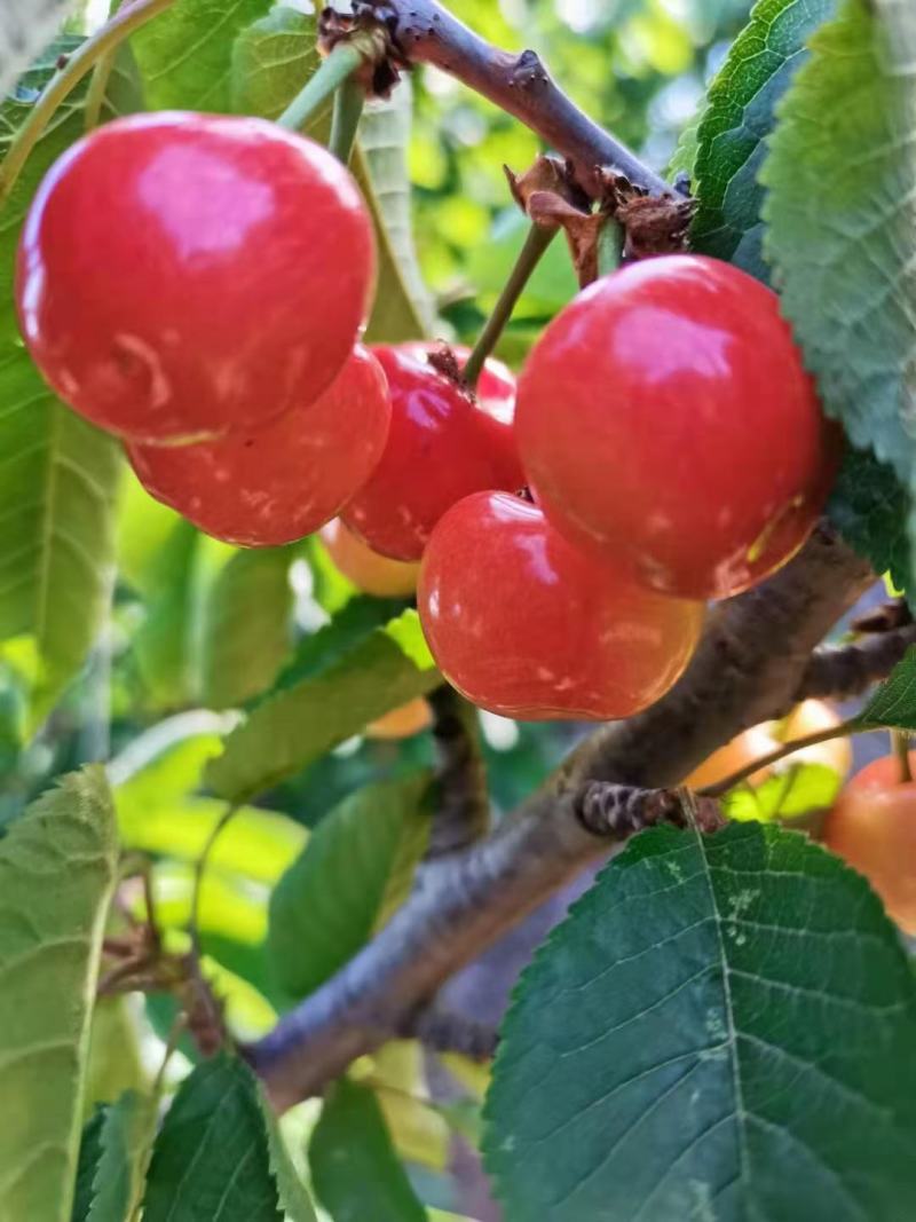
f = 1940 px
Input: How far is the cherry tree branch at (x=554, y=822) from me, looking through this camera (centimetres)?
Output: 16.3 cm from the camera.
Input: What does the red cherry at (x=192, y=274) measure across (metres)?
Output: I'd estimate 0.020 m.
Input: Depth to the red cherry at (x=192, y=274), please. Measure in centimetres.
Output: Looks like 10.6 cm.
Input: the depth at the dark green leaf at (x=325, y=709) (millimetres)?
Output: It's 172 mm away.
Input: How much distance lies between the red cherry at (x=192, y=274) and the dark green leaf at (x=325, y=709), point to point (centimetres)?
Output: The distance is about 7.2 cm.
